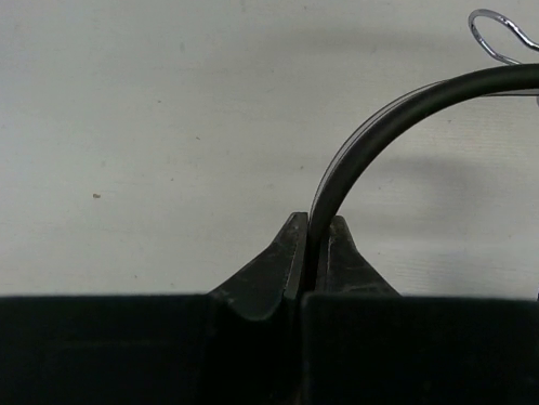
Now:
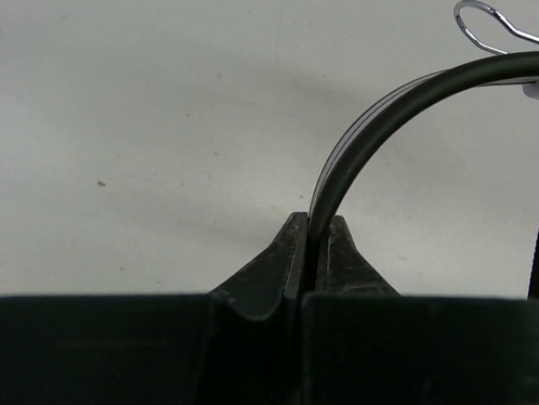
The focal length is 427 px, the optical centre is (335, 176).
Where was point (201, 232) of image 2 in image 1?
[201, 227]
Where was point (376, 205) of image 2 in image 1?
[396, 158]
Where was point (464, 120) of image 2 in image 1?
[512, 13]
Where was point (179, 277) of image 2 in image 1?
[190, 277]
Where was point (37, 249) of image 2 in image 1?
[60, 269]
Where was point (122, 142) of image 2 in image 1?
[104, 148]
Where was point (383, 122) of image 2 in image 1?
moved
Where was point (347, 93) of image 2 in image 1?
[338, 22]
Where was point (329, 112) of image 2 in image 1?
[318, 53]
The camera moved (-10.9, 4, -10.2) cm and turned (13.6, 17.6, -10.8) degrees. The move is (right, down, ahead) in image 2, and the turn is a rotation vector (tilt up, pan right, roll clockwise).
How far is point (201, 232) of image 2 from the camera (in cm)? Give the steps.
In image 1: (201, 227)
Lens distortion: small
Without the rotation = (201, 227) rotated by (-13.6, -17.6, 10.8) degrees = (2, 306)
Disparity in x = 2 - 201 = -199 px
Pixels from centre = 2 - 335 = -333 px
Depth = (focal length * move right - pixels from centre * move ahead) / disparity = (427 * (-10.9) - (-333) * (-10.2)) / (-199) = (-4654.3 - 3396.6) / (-199) = -8050.9 / (-199) = 40.5 cm
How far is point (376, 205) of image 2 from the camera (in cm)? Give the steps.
In image 1: (396, 158)
Lens distortion: small
Without the rotation = (396, 158) rotated by (-13.6, -17.6, 10.8) degrees = (256, 260)
Disparity in x = 256 - 376 = -120 px
Pixels from centre = 256 - 335 = -79 px
Depth = (focal length * move right - pixels from centre * move ahead) / disparity = (427 * (-10.9) - (-79) * (-10.2)) / (-120) = (-4654.3 - 805.8) / (-120) = -5460.1 / (-120) = 45.5 cm
